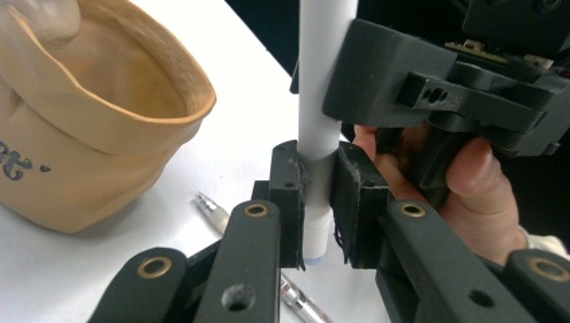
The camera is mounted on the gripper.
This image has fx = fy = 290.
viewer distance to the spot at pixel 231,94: 314mm
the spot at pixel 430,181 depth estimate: 139mm
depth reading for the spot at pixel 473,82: 98mm
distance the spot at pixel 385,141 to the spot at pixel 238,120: 173mm
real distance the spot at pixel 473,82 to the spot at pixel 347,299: 188mm
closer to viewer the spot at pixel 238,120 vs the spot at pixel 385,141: The spot at pixel 385,141
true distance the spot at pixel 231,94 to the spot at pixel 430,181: 231mm
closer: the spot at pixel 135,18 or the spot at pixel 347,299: The spot at pixel 135,18
